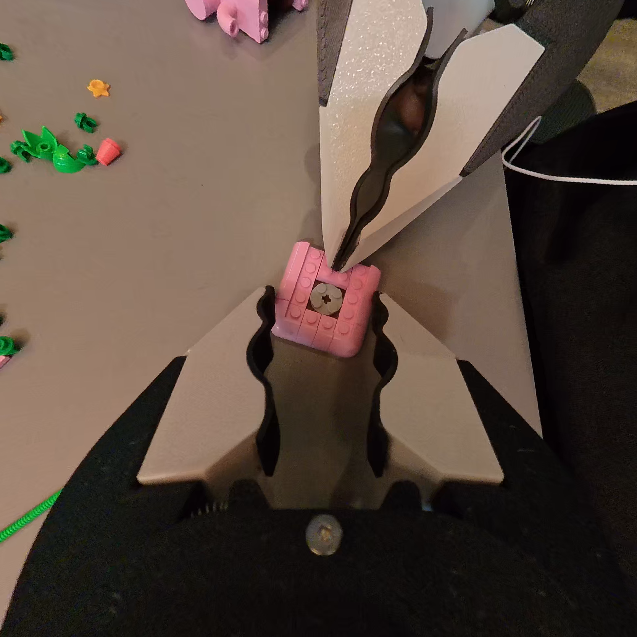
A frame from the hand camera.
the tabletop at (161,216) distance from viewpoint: 157 mm
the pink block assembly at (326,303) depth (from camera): 151 mm
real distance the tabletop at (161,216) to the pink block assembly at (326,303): 92 mm
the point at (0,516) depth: 118 mm
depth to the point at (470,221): 183 mm
